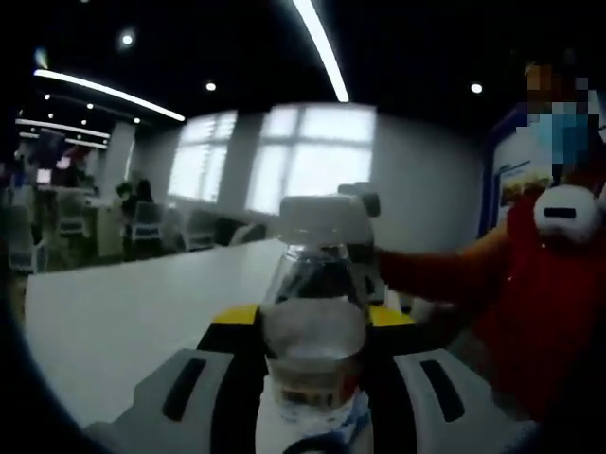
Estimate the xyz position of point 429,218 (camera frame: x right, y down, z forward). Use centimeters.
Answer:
(148.1, -4.4, 222.4)

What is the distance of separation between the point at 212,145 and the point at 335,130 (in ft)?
7.638

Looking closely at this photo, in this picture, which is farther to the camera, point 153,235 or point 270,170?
point 270,170

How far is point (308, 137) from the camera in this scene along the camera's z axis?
2.735 metres

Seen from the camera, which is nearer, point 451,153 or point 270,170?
point 451,153

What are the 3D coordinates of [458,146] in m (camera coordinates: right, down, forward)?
(1.980, -1.027, 2.028)

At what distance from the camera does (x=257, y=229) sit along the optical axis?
9.259ft

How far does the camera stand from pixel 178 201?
349.6cm

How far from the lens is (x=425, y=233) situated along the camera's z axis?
7.363 ft

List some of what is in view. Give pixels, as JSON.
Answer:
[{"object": "clear water bottle", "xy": [314, 321]}, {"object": "white table", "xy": [123, 312]}]

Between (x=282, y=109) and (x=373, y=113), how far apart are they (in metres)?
1.427

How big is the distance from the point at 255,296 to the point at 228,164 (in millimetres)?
2986

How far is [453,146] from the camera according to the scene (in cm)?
205.9

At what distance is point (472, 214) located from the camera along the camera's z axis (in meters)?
2.007

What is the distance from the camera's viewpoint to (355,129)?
8.223ft

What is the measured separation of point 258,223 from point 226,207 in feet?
2.265

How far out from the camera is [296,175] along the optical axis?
280.8cm
